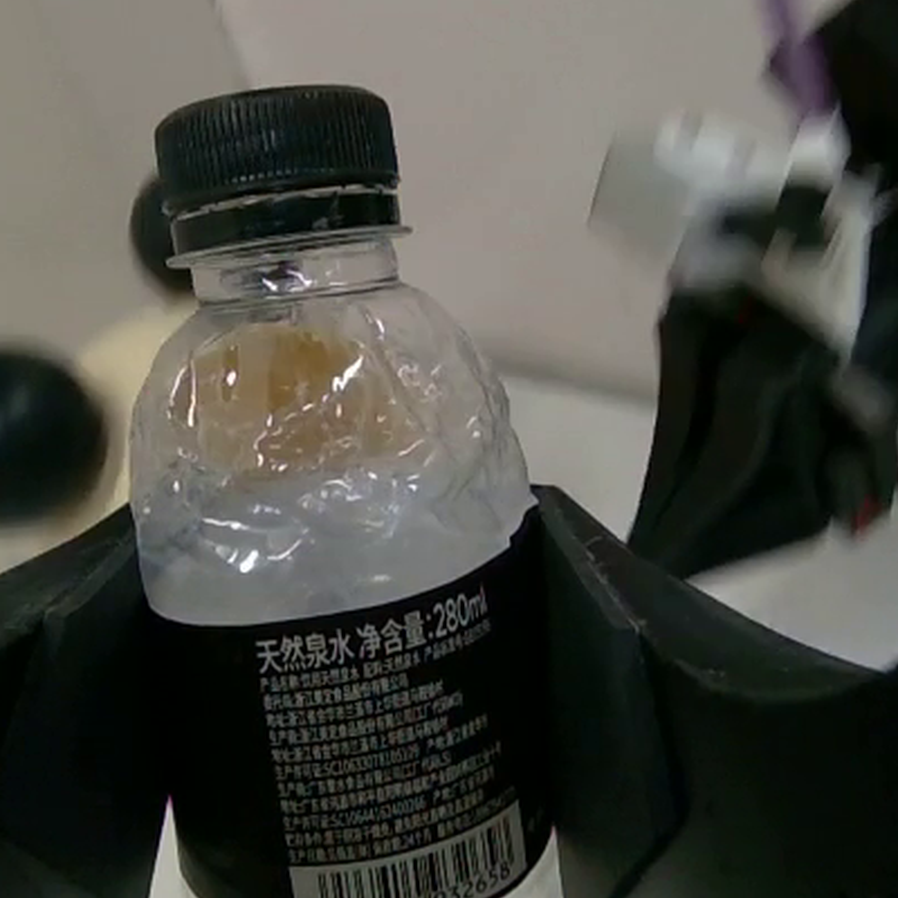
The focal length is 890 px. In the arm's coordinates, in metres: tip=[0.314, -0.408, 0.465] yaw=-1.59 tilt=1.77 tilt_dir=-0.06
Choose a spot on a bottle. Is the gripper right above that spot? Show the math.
Bottle: at (335, 508)
Where the gripper would land: (366, 501)
Error right in the image ≈ 0.005 m (measured parallel to the ground, though from here the point appears left of the landing spot)
Error up in the image ≈ -0.032 m
Image right, in the arm's axes = (cos(yaw), sin(yaw)) = (cos(-1.59), sin(-1.59)) = (-0.019, -1.000)
Image up, in the arm's axes = (-sin(yaw), cos(yaw)) = (1.000, -0.019)
Move = error right × image right + error up × image up = 0.005 × (-0.019, -1.000) + (-0.032) × (1.000, -0.019) = (-0.032, -0.004) m
Goal = tip + move = (0.314, -0.408) + (-0.032, -0.004) = (0.282, -0.412) m
Length of the move = √((-0.032)² + (-0.004)²) = 0.032 m
Lined up (within 0.02 m)? 0.032 ≥ 0.02, so no
